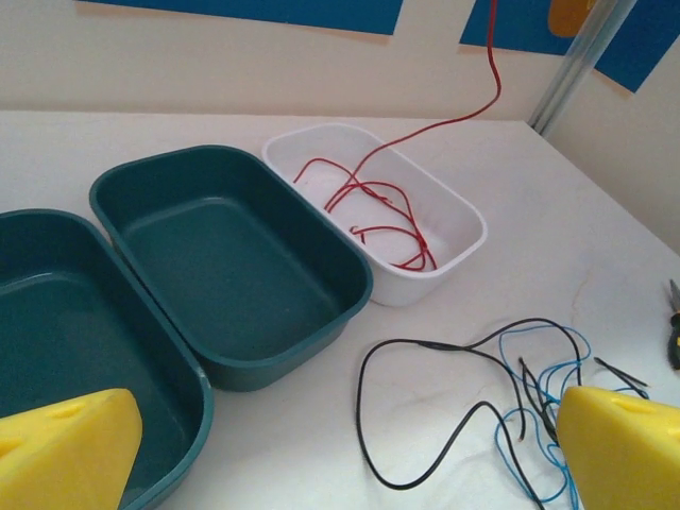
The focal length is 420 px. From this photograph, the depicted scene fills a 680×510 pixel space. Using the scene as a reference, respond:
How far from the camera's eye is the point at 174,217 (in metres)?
0.43

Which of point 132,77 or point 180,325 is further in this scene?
point 132,77

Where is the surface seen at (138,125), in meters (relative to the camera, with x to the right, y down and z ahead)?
(-0.260, -0.166, 0.535)

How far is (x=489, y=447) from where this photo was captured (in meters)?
0.34

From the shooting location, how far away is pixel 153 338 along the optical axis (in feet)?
0.97

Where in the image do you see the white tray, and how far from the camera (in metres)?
[431,284], 0.398 metres

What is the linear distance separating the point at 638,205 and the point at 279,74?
0.64 m

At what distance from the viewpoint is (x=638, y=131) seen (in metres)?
0.71

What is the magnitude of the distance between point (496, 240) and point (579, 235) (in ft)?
0.49

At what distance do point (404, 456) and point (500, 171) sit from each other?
50.1cm

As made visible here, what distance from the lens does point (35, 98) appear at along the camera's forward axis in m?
0.51

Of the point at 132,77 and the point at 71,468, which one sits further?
the point at 132,77

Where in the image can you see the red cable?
(366, 190)

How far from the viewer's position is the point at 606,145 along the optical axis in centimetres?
76.0

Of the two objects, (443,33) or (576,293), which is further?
(443,33)

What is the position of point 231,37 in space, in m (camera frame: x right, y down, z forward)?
(-0.143, -0.283, 0.543)

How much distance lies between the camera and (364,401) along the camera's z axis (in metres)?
0.34

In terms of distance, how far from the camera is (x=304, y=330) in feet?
1.22

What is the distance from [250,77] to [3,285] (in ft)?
1.32
